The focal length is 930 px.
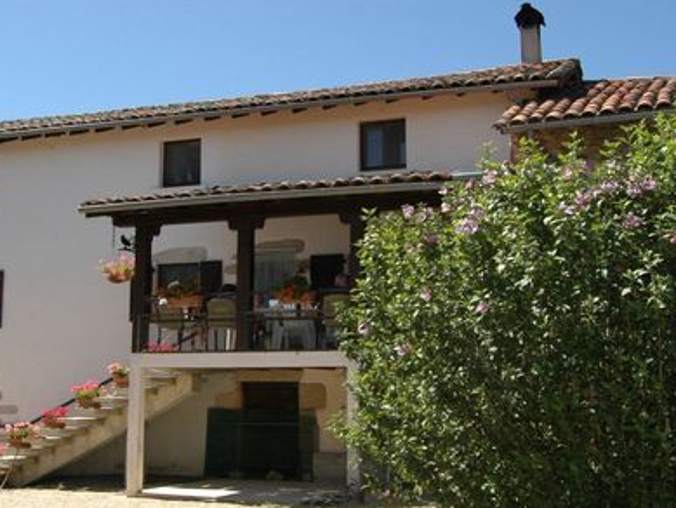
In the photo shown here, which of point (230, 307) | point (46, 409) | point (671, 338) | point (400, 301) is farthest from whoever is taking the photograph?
point (46, 409)

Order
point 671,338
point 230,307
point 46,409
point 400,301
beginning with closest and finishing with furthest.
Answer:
point 671,338 < point 400,301 < point 230,307 < point 46,409

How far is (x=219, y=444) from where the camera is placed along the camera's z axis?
16.5 m

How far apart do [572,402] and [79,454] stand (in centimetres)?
1219

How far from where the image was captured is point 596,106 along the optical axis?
1309 centimetres

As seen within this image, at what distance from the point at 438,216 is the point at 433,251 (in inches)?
12.3

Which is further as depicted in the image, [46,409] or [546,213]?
[46,409]

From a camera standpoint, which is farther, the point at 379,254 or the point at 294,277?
the point at 294,277

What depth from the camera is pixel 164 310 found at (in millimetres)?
15190

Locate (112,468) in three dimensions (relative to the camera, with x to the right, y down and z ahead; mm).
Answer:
(-4193, 3982, 17124)

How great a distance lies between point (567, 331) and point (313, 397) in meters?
11.2

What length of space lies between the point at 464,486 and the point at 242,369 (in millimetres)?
10199

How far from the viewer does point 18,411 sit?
17.7 metres

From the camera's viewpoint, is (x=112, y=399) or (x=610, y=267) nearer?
(x=610, y=267)

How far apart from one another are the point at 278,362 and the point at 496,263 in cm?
869

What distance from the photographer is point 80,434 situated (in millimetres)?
15399

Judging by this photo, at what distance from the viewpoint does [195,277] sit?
16.8 meters

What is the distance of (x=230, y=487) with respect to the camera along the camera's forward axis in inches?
572

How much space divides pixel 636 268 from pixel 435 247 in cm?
143

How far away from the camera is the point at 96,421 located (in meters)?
15.3

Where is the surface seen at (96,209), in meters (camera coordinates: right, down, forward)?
(-3.84, -0.70, 14.74)

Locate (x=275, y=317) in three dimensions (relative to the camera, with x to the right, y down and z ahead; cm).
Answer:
(-93, 94, 1379)

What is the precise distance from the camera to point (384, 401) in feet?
19.7
